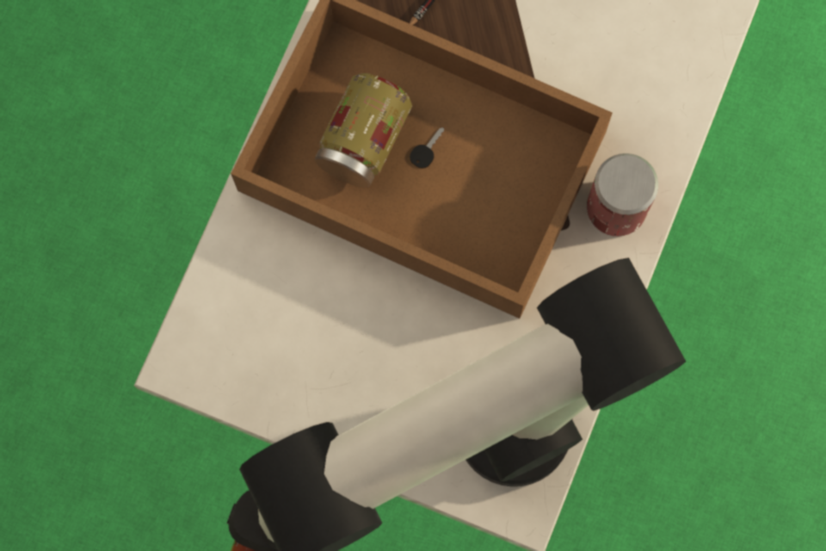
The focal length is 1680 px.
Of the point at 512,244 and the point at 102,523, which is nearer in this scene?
the point at 512,244

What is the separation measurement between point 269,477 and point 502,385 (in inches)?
9.59

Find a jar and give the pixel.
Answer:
[363, 129]

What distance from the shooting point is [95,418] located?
9.362ft

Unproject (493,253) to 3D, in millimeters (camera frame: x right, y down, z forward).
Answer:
(98, -27, 2043)

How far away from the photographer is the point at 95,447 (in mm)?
2842

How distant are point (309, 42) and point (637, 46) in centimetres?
41.3

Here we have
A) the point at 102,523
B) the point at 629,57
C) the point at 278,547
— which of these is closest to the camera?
the point at 278,547

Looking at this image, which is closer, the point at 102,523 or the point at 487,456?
the point at 487,456

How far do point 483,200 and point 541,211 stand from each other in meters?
0.072

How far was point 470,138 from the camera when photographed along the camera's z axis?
2076 mm

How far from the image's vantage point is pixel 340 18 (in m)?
2.090

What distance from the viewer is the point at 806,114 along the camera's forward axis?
296.6 cm

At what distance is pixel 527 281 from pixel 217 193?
1.101m

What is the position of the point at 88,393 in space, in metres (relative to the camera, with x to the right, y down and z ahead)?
(-0.553, 0.200, 2.864)

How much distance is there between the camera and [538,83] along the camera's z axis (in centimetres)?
201.6

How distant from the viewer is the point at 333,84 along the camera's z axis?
209.3 cm

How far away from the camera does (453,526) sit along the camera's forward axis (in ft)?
9.210
